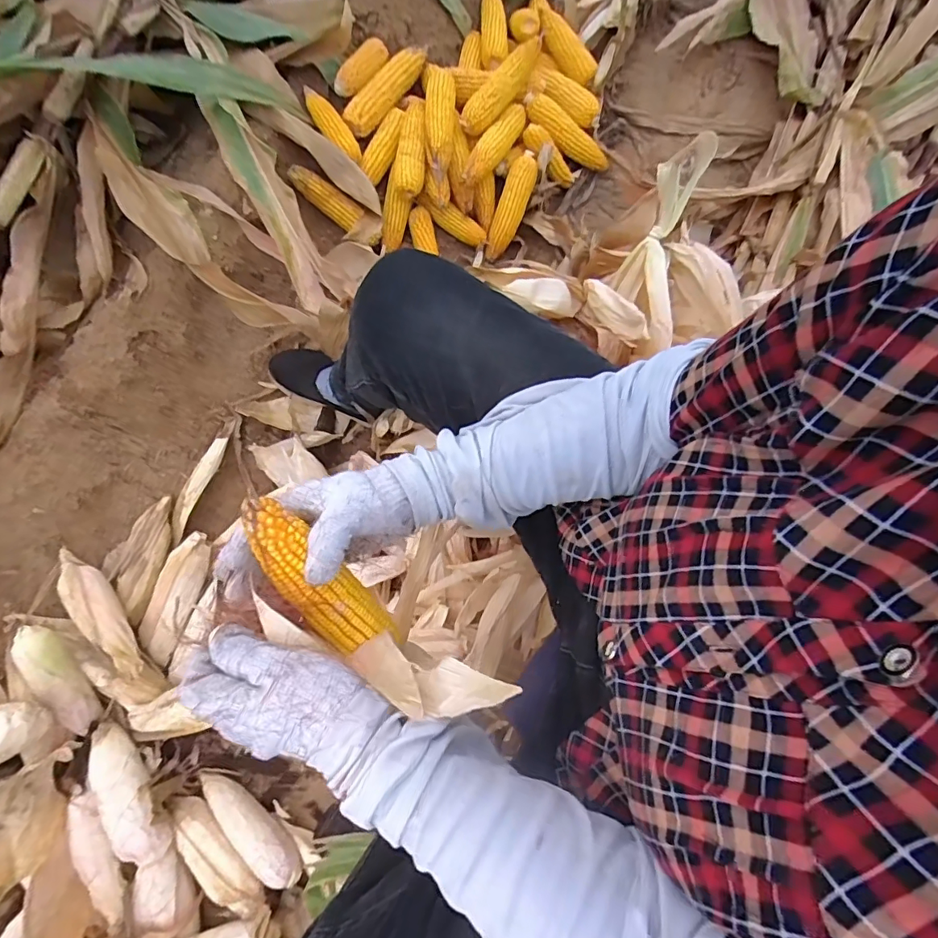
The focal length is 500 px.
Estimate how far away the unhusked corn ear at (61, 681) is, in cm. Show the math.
Endpoints: (22, 625), (87, 734)
Physical size: about 18.3 cm
Size in the image = sqrt((87 - 22)^2 + (734 - 625)^2) = 127 px
Distance = focal length * physical size / size in the image = 500 * 18.3 / 127 = 72.0 cm
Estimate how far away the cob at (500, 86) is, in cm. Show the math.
Endpoints: (541, 47), (463, 127)
Physical size: about 20.9 cm
Size in the image = sqrt((541 - 463)^2 + (127 - 47)^2) = 112 px
Distance = focal length * physical size / size in the image = 500 * 20.9 / 112 = 93.3 cm
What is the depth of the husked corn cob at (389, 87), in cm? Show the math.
Endpoints: (423, 49), (351, 131)
Physical size: about 20.6 cm
Size in the image = sqrt((423 - 351)^2 + (131 - 49)^2) = 109 px
Distance = focal length * physical size / size in the image = 500 * 20.6 / 109 = 94.5 cm
